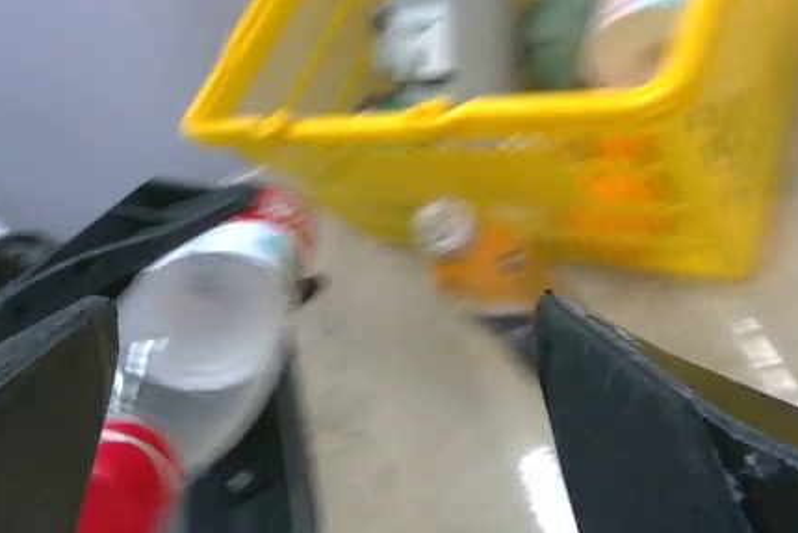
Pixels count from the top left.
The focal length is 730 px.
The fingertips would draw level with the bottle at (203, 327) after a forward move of 0.05m.
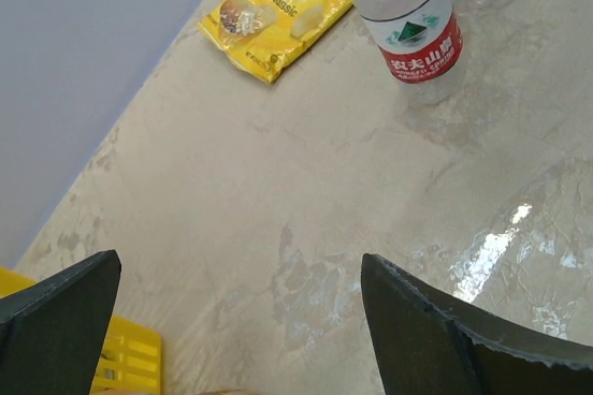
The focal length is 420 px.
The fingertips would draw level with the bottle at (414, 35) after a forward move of 0.21m.
